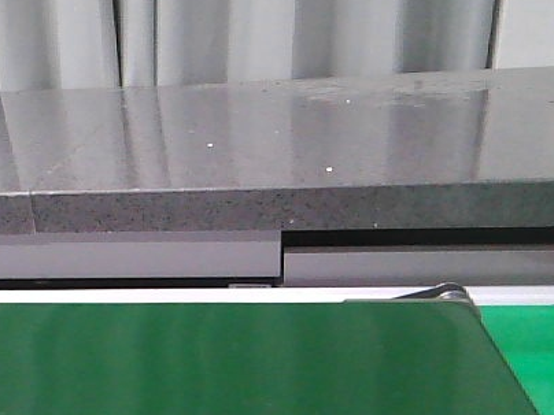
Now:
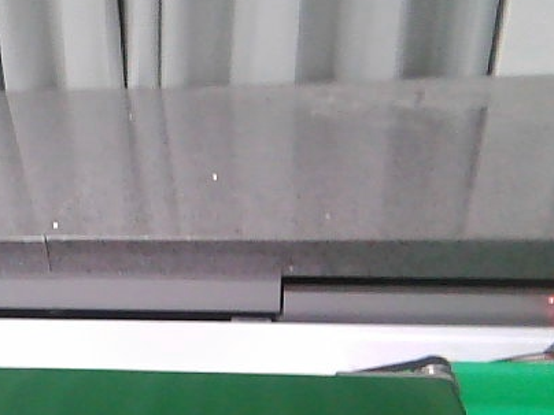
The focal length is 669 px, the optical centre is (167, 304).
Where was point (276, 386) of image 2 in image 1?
[277, 313]
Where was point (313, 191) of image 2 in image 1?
[313, 152]
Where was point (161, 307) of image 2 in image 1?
[154, 271]
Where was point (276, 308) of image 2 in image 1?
[276, 273]
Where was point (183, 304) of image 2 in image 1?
[177, 267]
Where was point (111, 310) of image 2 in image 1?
[101, 275]
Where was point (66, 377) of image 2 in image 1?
[47, 311]
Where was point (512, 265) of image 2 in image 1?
[527, 210]
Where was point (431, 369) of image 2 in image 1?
[447, 295]
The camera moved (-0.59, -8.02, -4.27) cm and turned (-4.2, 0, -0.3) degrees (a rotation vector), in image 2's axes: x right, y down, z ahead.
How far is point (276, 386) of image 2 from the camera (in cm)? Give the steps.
In image 1: (277, 313)
Lens distortion: small
Corrected for the turn = (277, 313) rotated by (4.2, 0, 0.3) degrees = (277, 264)
Disparity in y = 264 − 386 = -122 px
Pixels from centre = 264 − 304 = -40 px
Depth = (focal length × move down − pixels from centre × move ahead) ÷ disparity = (669 × (-8.02) − (-40) × (-4.27)) ÷ (-122) = (-5365.38 − 170.8) ÷ (-122) = -5536.18 ÷ (-122) = 45.4 cm
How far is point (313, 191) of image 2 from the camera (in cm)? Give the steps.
In image 1: (313, 152)
Lens distortion: small
Corrected for the turn = (313, 152) rotated by (4.2, 0, 0.3) degrees = (317, 100)
Disparity in y = 100 − 191 = -91 px
Pixels from centre = 100 − 304 = -204 px
Depth = (focal length × move down − pixels from centre × move ahead) ÷ disparity = (669 × (-8.02) − (-204) × (-4.27)) ÷ (-91) = (-5365.38 − 871.08) ÷ (-91) = -6236.46 ÷ (-91) = 68.5 cm
